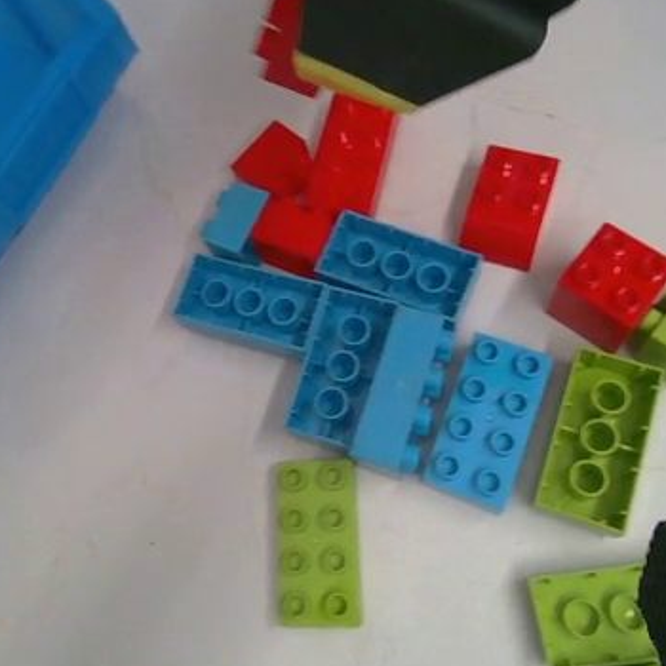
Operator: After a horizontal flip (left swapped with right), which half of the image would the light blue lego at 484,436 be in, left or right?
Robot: left
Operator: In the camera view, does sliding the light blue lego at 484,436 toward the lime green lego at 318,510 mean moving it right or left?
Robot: left
